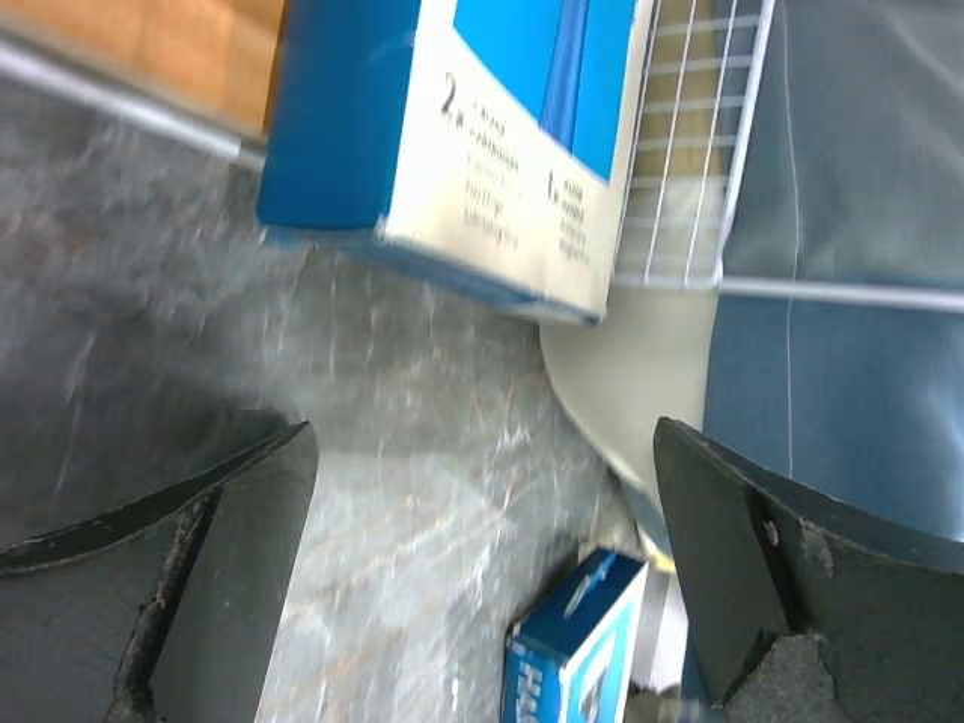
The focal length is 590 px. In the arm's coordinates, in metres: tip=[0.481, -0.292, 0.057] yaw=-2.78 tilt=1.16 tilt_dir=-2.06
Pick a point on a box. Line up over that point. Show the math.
Box: pixel (449, 146)
Going straight down, the gripper lands at: (355, 411)
Error right in the picture ~ -0.025 m, after correcting for the viewing angle (in raw pixels, the point is right of the landing spot)
Error up in the picture ~ 0.066 m
Picture right, in the arm's axes = (cos(yaw), sin(yaw)) = (cos(-2.78), sin(-2.78)) = (-0.935, -0.354)
Picture up, in the arm's axes = (-sin(yaw), cos(yaw)) = (0.354, -0.935)
Move = error right * picture right + error up * picture up = -0.025 * (-0.935, -0.354) + 0.066 * (0.354, -0.935) = (0.047, -0.053) m
Goal = tip + move = (0.481, -0.292) + (0.047, -0.053) = (0.528, -0.345) m
Distance to move = sqrt(0.047**2 + (-0.053)**2) = 0.071 m
Already lined up (within 0.02 m)? 0.071 >= 0.02, so no
